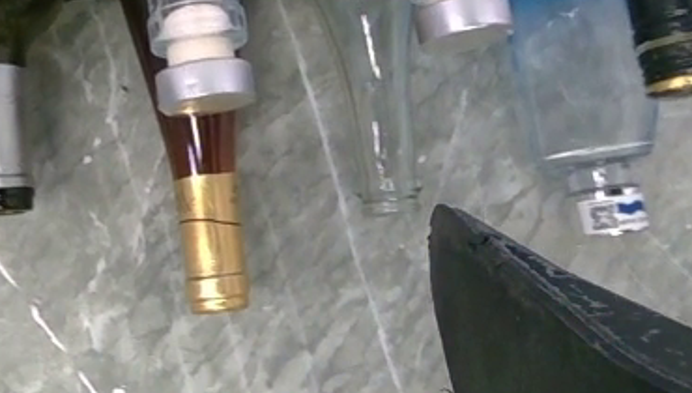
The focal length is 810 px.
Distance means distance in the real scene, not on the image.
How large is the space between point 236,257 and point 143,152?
93 mm

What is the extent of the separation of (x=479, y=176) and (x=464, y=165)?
0.033 feet

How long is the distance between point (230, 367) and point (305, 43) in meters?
0.177

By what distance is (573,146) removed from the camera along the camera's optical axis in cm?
39.7

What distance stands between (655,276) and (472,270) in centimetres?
37.2

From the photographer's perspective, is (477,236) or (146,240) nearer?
(477,236)

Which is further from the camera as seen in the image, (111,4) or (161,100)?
(111,4)

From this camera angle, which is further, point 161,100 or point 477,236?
point 161,100

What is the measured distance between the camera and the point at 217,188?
0.364 meters

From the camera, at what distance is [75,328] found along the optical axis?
16.03 inches

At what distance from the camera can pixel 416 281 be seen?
44.4 centimetres

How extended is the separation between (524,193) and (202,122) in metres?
0.189

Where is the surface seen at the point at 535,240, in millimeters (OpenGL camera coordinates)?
(100, -22, -458)

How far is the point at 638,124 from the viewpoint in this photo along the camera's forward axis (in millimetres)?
383

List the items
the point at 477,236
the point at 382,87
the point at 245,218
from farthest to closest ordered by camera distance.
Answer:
the point at 245,218
the point at 382,87
the point at 477,236

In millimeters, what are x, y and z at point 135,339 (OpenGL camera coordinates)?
(-109, -74, -413)

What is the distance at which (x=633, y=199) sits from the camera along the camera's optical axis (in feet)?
1.292

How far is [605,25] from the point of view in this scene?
0.398 meters

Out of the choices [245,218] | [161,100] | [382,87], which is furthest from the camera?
[245,218]

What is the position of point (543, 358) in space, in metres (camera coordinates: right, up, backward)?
(0.023, -0.019, -0.103)

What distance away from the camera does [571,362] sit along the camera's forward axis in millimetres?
95

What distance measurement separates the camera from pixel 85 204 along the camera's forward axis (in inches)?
16.22

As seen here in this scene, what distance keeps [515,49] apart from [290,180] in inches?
5.31
